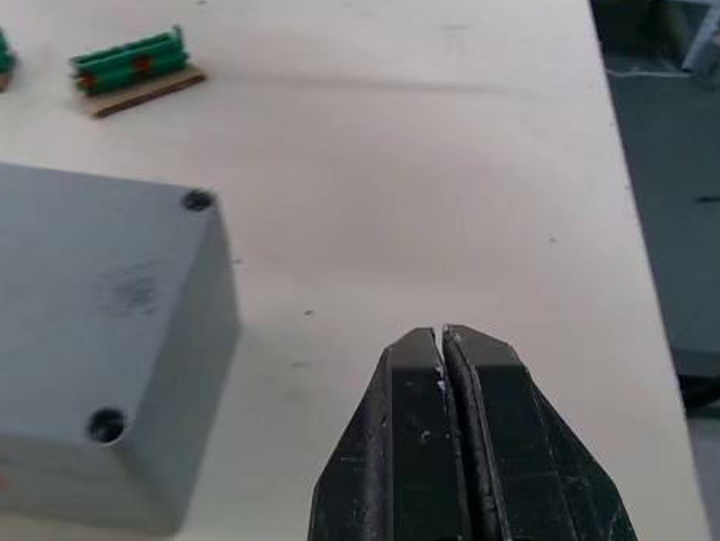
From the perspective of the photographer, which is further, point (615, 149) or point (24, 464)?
point (615, 149)

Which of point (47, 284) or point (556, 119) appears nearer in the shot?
point (47, 284)

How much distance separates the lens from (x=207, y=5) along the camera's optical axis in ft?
1.045

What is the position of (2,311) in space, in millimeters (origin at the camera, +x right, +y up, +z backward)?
(-79, -9, -140)

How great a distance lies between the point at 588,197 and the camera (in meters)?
0.257

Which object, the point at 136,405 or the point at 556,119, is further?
the point at 556,119

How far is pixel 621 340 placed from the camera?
0.214 meters

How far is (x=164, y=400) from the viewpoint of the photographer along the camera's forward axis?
142 mm

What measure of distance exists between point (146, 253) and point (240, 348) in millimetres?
60

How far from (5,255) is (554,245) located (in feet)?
0.596

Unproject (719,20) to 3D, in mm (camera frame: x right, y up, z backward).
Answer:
(759, 530, -1314)

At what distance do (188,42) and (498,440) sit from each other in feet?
0.921

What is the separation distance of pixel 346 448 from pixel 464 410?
1.5cm

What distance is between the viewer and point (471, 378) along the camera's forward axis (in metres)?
0.076

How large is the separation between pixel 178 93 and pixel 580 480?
0.256m

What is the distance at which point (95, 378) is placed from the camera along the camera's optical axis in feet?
0.428

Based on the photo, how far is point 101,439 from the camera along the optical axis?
124 mm

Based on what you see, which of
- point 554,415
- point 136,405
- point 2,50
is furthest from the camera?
point 2,50

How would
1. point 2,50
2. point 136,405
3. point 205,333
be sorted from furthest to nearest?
point 2,50
point 205,333
point 136,405

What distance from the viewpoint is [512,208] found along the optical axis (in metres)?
0.251

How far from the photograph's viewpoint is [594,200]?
0.256 m

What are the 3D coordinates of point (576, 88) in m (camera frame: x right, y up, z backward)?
(0.105, 0.088, -0.303)

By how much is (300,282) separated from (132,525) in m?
0.094
